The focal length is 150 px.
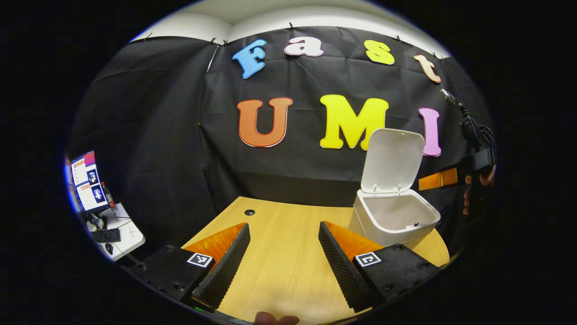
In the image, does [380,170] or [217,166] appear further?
[217,166]

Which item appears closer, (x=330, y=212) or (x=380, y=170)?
(x=380, y=170)

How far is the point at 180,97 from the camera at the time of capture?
0.518 metres

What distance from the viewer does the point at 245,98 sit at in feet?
2.174

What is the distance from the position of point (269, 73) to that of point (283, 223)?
0.827 m

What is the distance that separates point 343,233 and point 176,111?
2.790 feet

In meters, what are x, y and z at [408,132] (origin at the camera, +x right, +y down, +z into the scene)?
(0.308, -0.098, 0.265)

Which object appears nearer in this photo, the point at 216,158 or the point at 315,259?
the point at 315,259

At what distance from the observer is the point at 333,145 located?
0.650 meters

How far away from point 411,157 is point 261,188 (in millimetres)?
700

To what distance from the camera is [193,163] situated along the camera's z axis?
2.265ft

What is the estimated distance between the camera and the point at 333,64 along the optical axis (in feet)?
1.762

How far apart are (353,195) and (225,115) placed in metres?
0.814

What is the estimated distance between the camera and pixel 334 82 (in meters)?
0.567

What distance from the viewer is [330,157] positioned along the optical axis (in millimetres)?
650

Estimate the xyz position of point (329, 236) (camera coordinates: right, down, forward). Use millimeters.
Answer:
(36, 70, 109)

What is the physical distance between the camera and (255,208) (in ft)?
2.243

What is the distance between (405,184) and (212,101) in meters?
0.942

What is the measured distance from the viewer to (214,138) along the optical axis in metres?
0.708

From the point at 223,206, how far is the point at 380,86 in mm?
1236

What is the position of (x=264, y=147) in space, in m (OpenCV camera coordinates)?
(-0.117, -0.100, 0.691)
